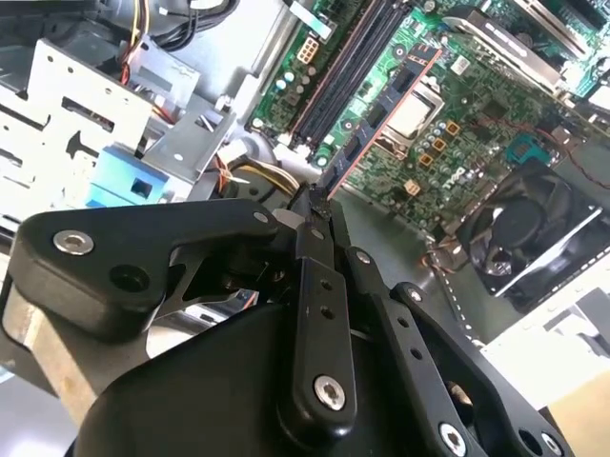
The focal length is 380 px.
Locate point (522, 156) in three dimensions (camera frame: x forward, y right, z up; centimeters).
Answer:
(34.5, 20.2, 6.6)

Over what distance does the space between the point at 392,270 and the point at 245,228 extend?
0.23 meters

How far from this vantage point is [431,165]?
14.74 inches

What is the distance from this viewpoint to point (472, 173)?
378 mm

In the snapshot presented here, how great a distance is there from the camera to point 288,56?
12.74 inches

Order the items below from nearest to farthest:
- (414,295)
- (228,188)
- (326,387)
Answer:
(326,387) → (414,295) → (228,188)

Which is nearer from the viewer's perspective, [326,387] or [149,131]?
[326,387]

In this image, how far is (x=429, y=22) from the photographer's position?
1.010ft

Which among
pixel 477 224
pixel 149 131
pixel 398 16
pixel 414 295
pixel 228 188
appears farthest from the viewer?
pixel 228 188

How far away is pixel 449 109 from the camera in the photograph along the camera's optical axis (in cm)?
34.5

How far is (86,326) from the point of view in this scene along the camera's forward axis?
0.07 metres

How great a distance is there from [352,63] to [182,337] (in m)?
0.26

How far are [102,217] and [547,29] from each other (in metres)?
0.36

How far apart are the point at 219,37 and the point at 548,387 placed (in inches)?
25.91

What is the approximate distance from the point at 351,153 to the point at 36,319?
0.13 metres

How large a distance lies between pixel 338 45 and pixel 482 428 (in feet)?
1.00

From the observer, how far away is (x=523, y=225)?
0.29 m

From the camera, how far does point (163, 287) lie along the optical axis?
71 mm

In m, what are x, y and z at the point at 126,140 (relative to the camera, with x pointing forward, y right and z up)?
(0.215, -0.102, 0.050)

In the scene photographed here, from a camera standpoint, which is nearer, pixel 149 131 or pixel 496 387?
pixel 496 387

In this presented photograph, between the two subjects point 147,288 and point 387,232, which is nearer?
point 147,288

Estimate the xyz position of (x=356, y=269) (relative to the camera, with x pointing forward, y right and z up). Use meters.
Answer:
(0.116, 0.016, -0.013)

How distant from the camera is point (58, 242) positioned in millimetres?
67
